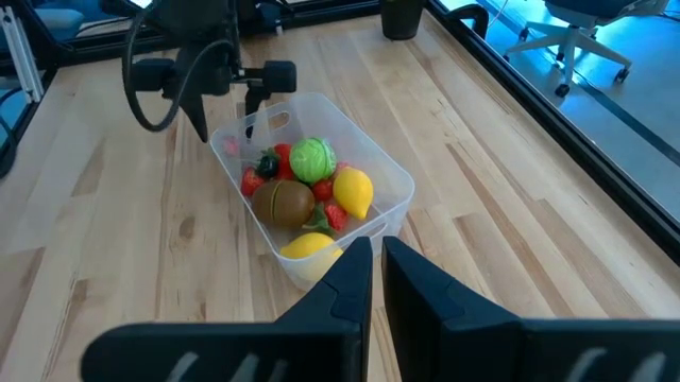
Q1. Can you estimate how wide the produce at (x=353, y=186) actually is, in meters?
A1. 0.04 m or so.

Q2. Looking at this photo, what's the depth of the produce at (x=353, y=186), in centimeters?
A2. 33 cm or so.

